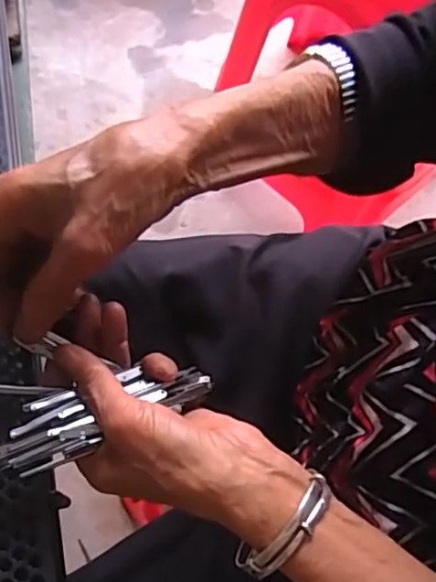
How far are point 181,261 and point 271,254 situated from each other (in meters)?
0.076

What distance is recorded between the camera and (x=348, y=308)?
0.447 meters

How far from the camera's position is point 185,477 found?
0.269m

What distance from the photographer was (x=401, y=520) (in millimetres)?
349

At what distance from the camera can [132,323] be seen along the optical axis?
0.520 meters

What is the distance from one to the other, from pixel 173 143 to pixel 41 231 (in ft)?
0.251

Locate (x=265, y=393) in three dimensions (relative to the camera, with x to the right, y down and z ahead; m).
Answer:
(0.038, 0.088, 0.490)

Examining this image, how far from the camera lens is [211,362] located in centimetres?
51.1

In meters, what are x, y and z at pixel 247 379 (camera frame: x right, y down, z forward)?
(0.023, 0.079, 0.500)

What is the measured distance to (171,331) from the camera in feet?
1.708

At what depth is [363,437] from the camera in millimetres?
371

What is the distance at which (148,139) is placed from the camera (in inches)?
11.96

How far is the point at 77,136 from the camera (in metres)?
1.259

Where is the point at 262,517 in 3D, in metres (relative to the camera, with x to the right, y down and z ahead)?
(0.022, 0.108, 0.267)

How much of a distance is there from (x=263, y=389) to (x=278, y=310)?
66mm

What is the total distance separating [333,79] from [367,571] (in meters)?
0.261

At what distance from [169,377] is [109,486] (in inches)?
2.66

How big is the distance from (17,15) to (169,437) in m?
0.413
